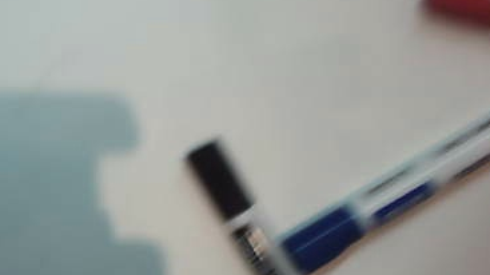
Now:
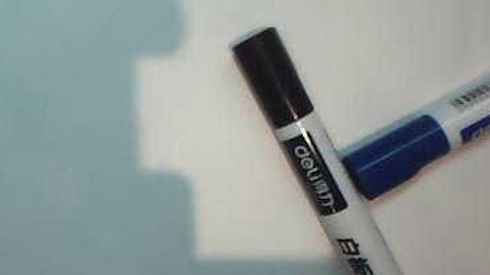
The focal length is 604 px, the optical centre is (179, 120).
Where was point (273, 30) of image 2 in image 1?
[221, 137]
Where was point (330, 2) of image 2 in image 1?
[264, 111]
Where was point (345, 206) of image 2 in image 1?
out of view
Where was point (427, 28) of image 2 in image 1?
[344, 130]
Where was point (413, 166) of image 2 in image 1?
[340, 245]
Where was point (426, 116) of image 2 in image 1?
[348, 203]
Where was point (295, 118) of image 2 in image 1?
[240, 208]
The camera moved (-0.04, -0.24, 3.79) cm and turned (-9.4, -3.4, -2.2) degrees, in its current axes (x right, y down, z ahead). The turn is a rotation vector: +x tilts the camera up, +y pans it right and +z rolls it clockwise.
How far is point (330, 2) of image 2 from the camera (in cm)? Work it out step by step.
Same point in image 1: (264, 111)
Lens distortion: small
Corrected for the turn = (264, 111) rotated by (9.4, 3.4, 2.2) degrees = (305, 14)
Parallax in x = 305 - 330 = -25 px
Pixels from centre = 305 - 179 = 126 px
Depth = (focal length * move right - pixels from centre * move ahead) / parallax = (604 * (-0.04) - 126 * 3.79) / (-25) = (-24.16 - 477.54) / (-25) = -501.7 / (-25) = 20.1 cm
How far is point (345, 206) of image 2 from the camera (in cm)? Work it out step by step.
Same point in image 1: out of view, so can't triangulate
Depth by eye ~ 19.3 cm
